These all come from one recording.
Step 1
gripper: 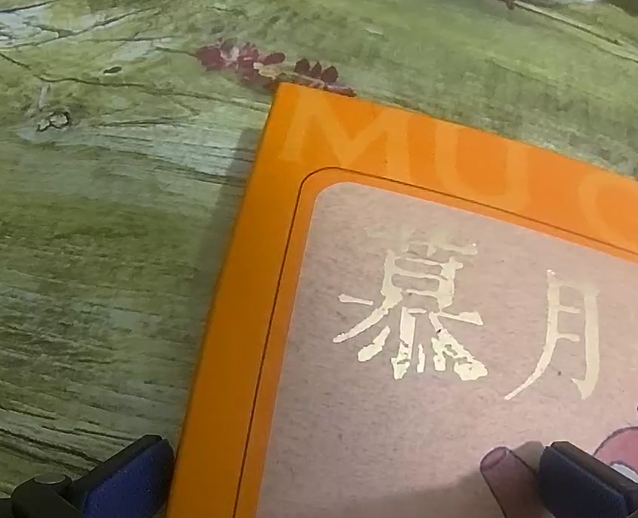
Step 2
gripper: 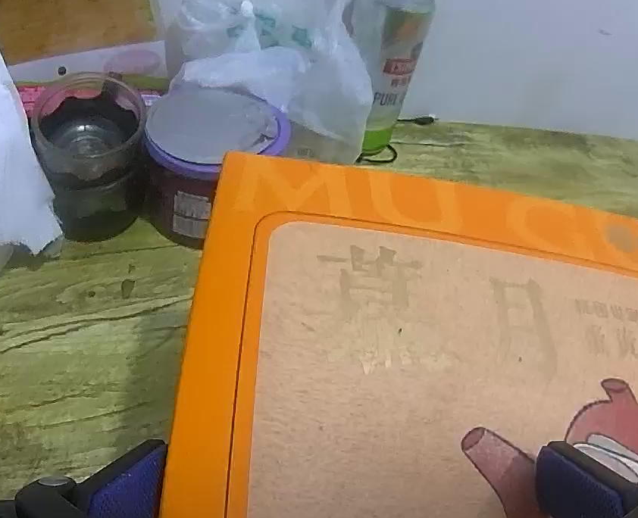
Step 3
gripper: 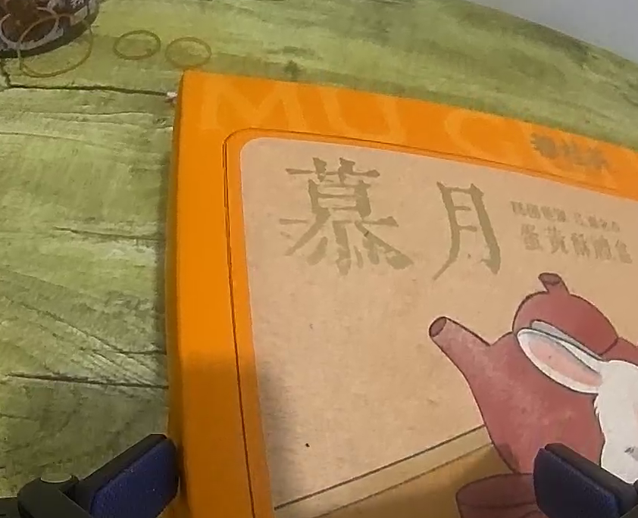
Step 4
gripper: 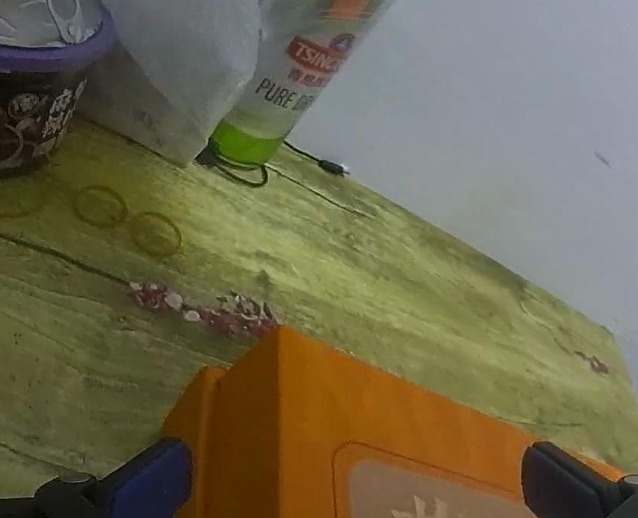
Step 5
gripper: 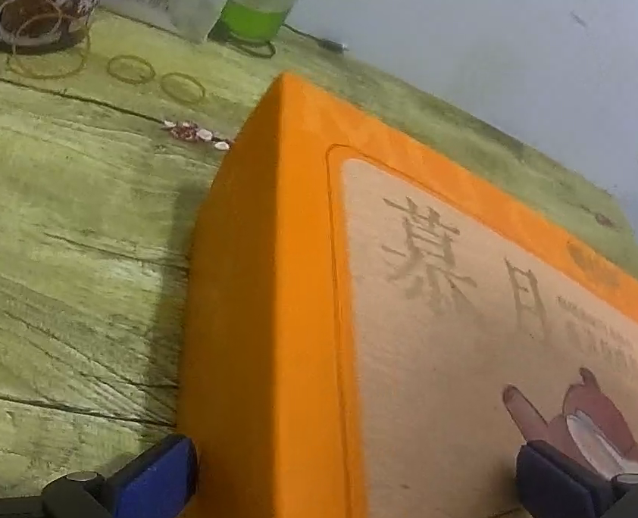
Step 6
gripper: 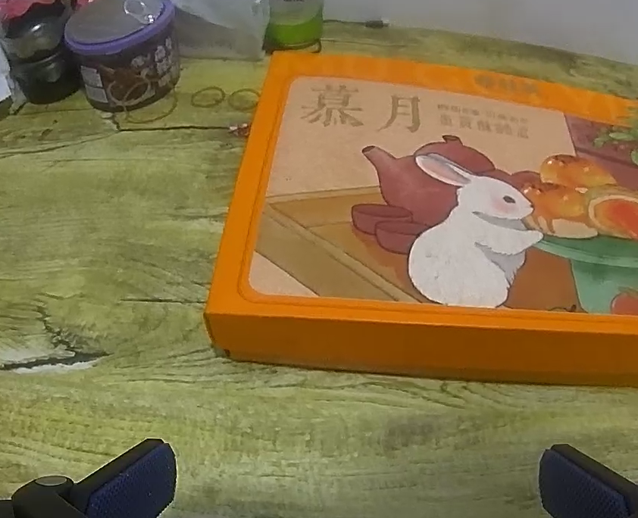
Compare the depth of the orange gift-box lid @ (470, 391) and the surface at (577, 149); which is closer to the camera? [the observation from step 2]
The orange gift-box lid @ (470, 391).
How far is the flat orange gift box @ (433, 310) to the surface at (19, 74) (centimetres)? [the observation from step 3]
About 28.6 centimetres.
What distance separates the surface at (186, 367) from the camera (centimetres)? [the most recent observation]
About 34.2 centimetres.
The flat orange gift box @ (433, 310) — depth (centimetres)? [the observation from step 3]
About 17.5 centimetres.
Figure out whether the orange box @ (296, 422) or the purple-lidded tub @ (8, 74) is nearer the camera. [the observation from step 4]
The orange box.
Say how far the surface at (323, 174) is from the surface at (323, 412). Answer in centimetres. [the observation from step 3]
About 8.4 centimetres.
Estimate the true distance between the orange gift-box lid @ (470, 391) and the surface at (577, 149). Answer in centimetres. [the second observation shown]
About 55.9 centimetres.
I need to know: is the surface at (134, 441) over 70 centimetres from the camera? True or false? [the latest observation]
False.
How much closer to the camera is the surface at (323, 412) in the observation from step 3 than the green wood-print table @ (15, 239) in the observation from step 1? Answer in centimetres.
4.6 centimetres.
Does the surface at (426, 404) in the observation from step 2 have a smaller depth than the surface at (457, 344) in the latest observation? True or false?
True.
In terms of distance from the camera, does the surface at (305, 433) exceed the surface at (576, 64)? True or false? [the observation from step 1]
False.
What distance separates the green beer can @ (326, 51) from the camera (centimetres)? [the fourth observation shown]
About 31.4 centimetres.
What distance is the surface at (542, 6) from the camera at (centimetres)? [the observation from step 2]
About 49.2 centimetres.
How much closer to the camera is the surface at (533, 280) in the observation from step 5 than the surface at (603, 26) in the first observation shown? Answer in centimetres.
12.1 centimetres.
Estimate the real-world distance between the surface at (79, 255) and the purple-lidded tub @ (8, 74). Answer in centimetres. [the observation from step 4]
About 9.4 centimetres.
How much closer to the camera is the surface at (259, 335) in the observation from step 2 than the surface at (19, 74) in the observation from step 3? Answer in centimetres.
15.4 centimetres.
